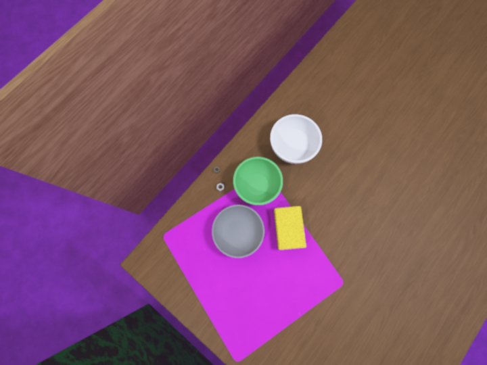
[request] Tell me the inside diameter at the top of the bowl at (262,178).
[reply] 0.10 metres
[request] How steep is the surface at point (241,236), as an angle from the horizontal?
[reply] 0 deg
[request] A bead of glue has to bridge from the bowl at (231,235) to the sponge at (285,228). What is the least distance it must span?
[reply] 0.03 metres
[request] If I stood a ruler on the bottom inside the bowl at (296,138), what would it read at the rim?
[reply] 0.04 metres
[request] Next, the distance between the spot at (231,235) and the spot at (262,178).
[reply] 0.15 metres
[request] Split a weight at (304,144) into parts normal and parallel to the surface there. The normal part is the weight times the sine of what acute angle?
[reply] 90 deg
